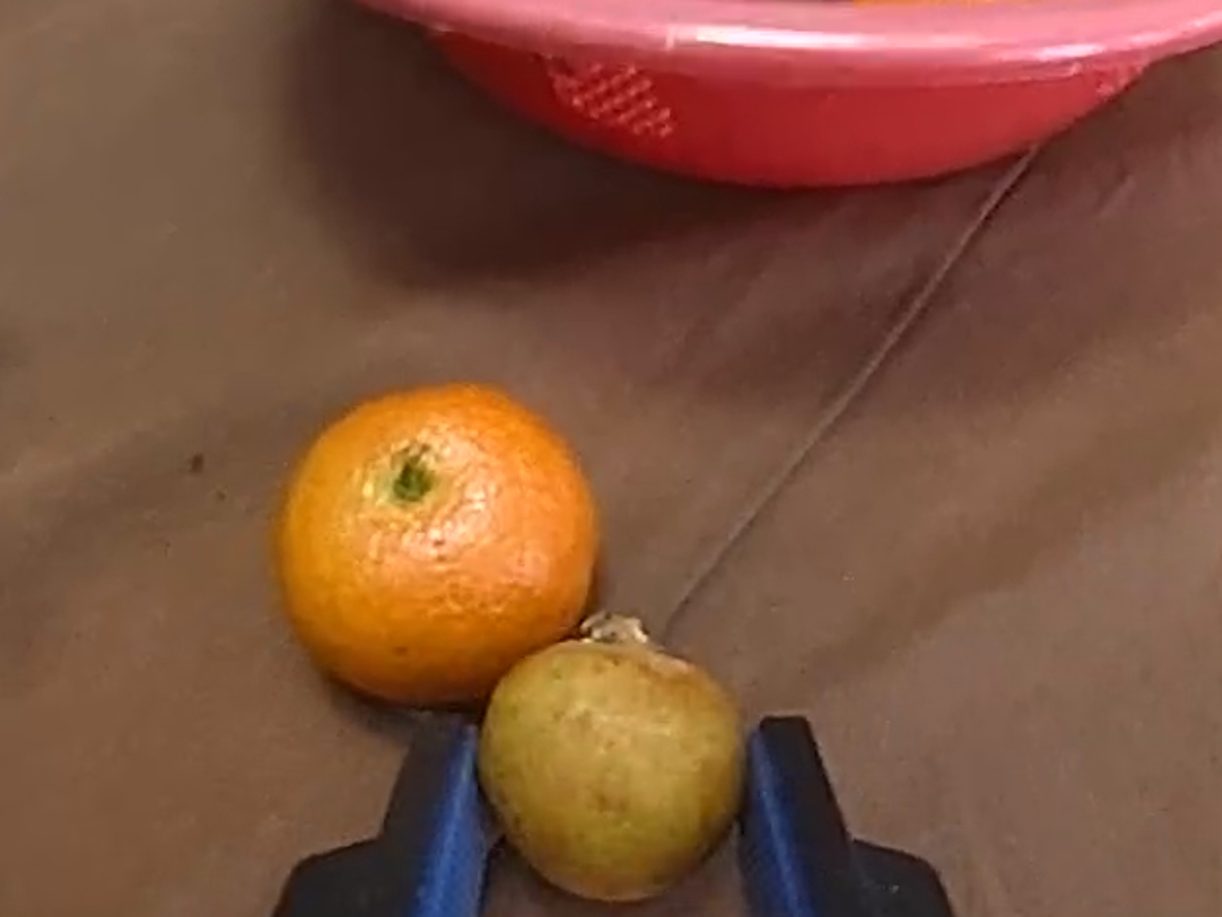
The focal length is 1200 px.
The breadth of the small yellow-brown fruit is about 1.1 inches.
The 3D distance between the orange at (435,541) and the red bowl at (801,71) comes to 2.6 inches.
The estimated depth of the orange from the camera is 5.2 inches.
